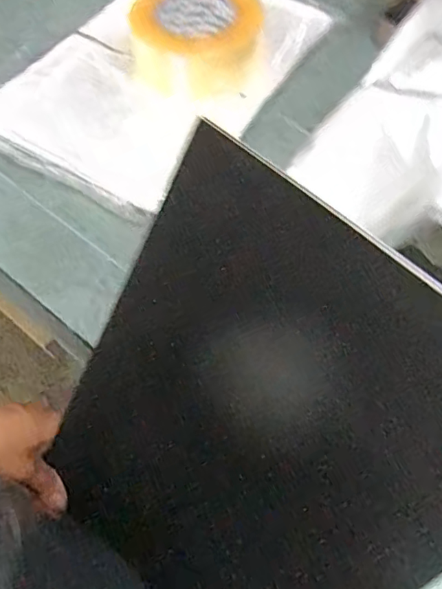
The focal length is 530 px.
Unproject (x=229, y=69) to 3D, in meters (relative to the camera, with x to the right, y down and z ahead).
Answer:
(0.009, -0.223, 0.505)

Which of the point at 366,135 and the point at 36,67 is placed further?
the point at 36,67

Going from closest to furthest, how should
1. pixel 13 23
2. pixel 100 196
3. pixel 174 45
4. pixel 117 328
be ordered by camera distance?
pixel 117 328 → pixel 100 196 → pixel 174 45 → pixel 13 23

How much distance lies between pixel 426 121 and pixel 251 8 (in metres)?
0.246

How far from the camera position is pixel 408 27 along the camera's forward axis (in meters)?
0.481

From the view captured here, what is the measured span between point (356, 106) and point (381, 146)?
0.173 feet

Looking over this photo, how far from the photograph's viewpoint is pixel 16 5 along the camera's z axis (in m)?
0.652

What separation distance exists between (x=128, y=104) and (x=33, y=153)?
0.334ft

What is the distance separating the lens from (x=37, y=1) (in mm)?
654

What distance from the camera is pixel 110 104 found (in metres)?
0.506

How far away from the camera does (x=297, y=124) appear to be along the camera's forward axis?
0.519 m

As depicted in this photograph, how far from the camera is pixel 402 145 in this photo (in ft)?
1.205

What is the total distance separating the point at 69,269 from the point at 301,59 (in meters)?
0.329

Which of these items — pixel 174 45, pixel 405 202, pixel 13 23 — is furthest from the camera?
pixel 13 23

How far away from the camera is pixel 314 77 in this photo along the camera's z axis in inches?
21.18

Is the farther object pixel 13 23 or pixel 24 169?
pixel 13 23

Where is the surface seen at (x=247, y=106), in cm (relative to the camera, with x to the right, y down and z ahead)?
(2.7, -19.0, 51.5)

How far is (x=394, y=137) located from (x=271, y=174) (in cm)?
11.6

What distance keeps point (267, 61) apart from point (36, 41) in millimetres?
339

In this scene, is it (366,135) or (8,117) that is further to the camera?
(8,117)

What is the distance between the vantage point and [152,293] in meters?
0.368

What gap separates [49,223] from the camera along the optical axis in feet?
1.575

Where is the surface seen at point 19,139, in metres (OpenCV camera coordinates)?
(-0.189, -0.147, 0.496)
